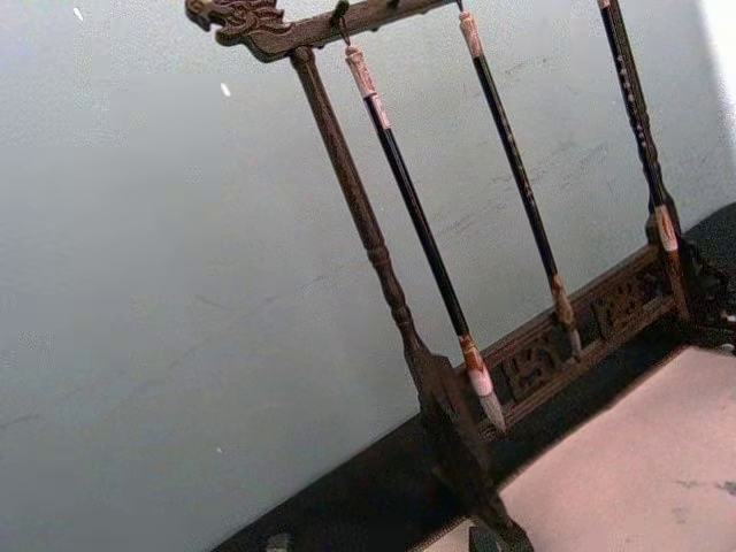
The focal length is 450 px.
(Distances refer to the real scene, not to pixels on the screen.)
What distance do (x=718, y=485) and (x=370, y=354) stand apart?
0.279 metres

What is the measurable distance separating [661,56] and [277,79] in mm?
433

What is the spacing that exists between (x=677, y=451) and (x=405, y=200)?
20.2 cm

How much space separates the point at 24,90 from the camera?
0.318 m

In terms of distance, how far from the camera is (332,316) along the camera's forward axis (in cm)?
42.2

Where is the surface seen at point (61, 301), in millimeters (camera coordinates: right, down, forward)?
(-239, 25, 347)

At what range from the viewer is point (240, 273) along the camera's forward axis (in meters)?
0.389

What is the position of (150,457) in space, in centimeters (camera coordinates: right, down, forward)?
(-19.0, 16.2, 38.7)

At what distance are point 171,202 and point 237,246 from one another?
0.062 m

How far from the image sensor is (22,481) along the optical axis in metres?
0.358

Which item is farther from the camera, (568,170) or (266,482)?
(568,170)

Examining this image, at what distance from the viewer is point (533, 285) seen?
1.609 ft

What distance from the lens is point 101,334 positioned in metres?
0.361

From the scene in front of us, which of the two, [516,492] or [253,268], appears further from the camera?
[253,268]

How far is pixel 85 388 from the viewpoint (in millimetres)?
363

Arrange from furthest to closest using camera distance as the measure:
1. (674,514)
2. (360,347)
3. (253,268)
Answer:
(360,347), (253,268), (674,514)

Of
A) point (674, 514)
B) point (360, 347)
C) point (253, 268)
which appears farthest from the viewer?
point (360, 347)

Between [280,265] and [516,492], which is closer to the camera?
[516,492]

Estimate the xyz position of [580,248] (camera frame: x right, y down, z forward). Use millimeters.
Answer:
(234, -22, 502)

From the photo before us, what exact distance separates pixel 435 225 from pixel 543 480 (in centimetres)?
24.8

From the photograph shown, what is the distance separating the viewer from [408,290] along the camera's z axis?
44.5 centimetres

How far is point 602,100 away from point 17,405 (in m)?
0.613

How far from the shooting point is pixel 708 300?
1.072 feet
